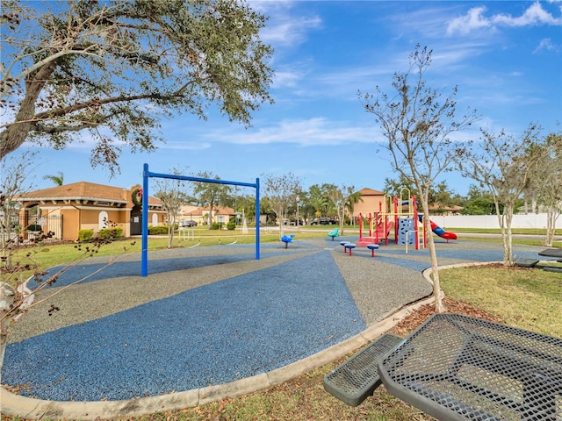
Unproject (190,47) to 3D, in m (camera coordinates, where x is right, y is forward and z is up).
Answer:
(-1.95, 5.67, 3.49)

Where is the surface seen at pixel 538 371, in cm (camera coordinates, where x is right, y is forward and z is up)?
(149, 153, -93)

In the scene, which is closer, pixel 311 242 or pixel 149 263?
pixel 149 263

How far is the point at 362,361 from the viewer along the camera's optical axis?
2.35 m

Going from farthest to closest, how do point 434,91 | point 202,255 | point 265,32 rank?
1. point 202,255
2. point 265,32
3. point 434,91

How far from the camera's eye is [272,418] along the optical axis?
2.16 m

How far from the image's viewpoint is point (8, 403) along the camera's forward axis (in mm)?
2334

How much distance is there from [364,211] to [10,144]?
204 ft

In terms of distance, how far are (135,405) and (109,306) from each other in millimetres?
3051

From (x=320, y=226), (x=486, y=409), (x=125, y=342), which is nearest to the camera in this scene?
(x=486, y=409)

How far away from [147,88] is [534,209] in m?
54.4

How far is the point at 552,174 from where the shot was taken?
11.6 metres

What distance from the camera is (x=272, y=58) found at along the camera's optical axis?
739 cm

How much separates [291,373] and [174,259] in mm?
8786

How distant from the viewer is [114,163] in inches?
283

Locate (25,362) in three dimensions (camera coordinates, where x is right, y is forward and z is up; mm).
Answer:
(-2872, 2971, -1709)

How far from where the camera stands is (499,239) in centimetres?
1877

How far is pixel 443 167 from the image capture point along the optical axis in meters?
5.29

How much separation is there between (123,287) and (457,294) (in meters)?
7.26

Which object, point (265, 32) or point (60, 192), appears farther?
point (60, 192)

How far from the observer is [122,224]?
24.5 metres

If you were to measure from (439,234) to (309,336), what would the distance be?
15.0m

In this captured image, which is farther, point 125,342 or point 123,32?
point 123,32
